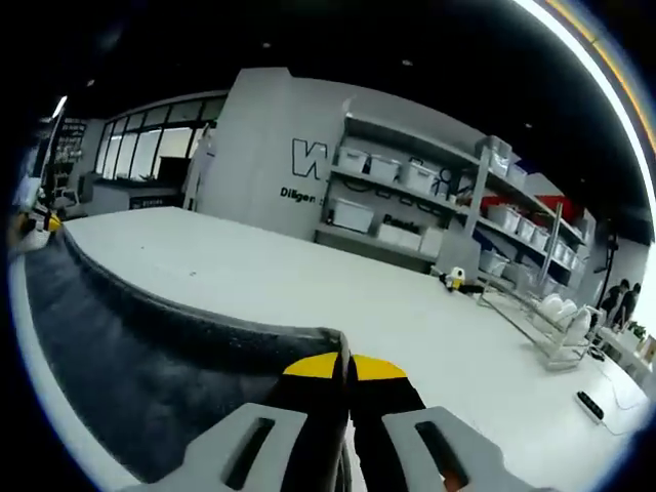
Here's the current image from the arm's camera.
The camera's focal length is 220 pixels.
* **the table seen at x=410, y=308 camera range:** 1.7 feet
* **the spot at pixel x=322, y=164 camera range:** 8.0 feet
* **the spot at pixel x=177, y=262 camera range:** 1.2 feet
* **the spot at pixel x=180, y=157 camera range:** 9.0 feet
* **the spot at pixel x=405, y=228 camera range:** 8.4 feet
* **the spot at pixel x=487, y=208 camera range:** 7.7 feet
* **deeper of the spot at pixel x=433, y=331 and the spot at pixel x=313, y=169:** the spot at pixel x=313, y=169
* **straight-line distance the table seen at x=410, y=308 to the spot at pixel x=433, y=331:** 0.4 feet
